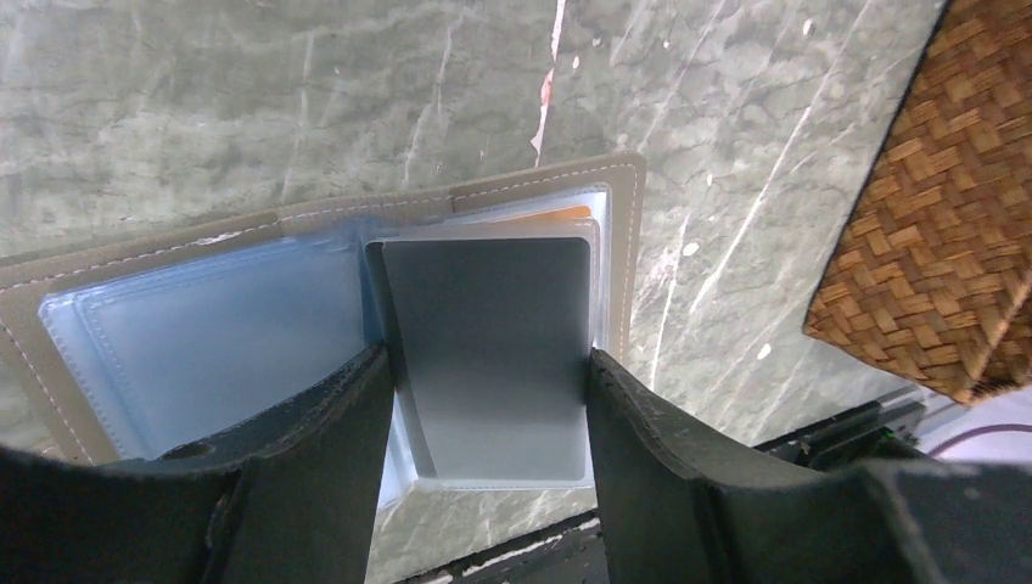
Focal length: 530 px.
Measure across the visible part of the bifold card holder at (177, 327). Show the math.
Physical size ~ 18.1 cm
Edges: (34, 406), (628, 315)
Size in pixels = sqrt((628 - 34)**2 + (406 - 315)**2) = 601 px
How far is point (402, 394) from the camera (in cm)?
14.7
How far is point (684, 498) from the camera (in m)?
0.063
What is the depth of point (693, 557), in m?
0.061
